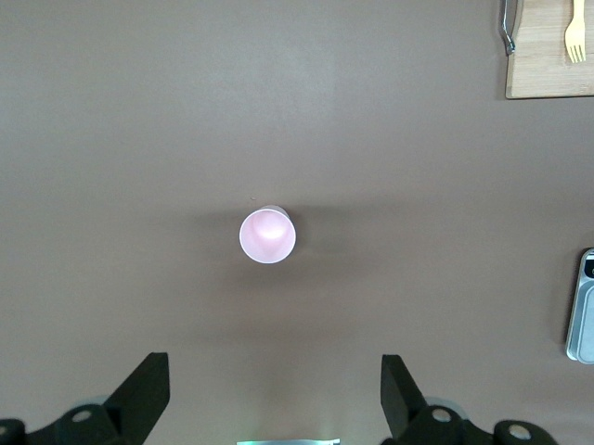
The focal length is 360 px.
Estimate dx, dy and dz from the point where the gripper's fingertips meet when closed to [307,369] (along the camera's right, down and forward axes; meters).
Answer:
(0.024, 0.192, 0.472)

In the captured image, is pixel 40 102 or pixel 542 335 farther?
pixel 542 335

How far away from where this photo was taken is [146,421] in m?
0.130

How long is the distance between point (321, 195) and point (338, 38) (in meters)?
0.221

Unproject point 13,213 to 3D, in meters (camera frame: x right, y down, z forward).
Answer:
(-0.445, -0.020, 0.554)

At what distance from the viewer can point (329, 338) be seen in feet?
2.038

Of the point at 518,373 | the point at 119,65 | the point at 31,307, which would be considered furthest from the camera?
the point at 518,373

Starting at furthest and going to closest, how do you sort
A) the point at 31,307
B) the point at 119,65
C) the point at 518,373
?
the point at 518,373 > the point at 31,307 > the point at 119,65

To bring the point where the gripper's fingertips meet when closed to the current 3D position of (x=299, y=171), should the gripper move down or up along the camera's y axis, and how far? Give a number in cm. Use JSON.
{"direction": "up", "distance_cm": 14.6}

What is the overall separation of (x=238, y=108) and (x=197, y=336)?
38.2cm

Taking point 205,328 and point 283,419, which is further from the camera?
point 283,419

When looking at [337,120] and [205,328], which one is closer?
[337,120]

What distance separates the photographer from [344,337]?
2.038ft

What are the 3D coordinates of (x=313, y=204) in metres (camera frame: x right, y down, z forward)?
(0.021, -0.034, 0.558)

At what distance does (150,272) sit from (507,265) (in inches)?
23.02

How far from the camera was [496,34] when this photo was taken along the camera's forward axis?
0.497 m

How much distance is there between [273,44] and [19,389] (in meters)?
0.730

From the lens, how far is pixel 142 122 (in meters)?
0.521

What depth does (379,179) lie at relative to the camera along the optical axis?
1.801 ft

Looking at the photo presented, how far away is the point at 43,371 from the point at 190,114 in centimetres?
52.4

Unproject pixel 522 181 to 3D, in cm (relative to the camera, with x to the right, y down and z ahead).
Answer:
(34.5, -7.0, 55.2)

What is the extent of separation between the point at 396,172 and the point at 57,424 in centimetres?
51.4

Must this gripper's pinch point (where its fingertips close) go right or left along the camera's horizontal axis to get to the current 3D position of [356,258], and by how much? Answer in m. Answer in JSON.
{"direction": "right", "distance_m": 0.102}

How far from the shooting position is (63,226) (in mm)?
561

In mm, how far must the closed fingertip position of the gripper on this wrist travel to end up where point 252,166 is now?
411

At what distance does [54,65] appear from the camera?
499 millimetres

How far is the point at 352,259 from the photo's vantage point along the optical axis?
1.913ft
